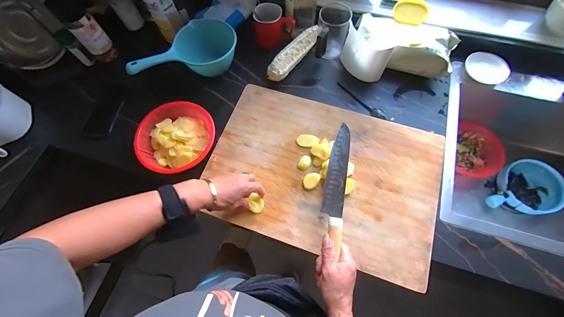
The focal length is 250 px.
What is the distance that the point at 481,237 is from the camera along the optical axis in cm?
51.5

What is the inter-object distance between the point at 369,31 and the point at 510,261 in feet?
1.926

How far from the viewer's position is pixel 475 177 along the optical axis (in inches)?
29.38

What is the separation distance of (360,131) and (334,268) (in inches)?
12.44

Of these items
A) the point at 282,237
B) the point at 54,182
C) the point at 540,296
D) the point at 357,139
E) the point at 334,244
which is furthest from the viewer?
the point at 540,296

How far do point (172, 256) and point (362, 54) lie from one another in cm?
115.8

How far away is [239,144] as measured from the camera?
0.585 meters

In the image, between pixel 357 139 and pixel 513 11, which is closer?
pixel 357 139

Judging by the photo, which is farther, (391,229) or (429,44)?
(429,44)

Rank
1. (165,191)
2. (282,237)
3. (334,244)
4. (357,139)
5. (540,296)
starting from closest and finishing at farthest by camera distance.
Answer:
(165,191) → (334,244) → (282,237) → (357,139) → (540,296)

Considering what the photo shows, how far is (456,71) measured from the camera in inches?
26.07

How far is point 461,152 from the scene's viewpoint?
2.514 ft

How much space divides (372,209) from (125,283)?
1120 millimetres

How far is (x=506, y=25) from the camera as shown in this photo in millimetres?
713

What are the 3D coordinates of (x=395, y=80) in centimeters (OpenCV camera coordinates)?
(29.8, -20.7, 65.5)

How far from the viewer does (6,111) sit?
59.1cm

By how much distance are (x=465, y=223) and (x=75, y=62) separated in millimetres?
1058

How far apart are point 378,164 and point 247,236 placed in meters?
0.845

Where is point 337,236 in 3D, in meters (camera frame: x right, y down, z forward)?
(0.102, 0.142, 0.452)

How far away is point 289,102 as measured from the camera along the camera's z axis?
62.9 cm

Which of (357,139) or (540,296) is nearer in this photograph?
(357,139)

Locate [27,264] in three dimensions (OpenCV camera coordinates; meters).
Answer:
(-0.246, 0.102, 0.241)

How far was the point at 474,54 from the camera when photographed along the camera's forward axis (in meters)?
0.661
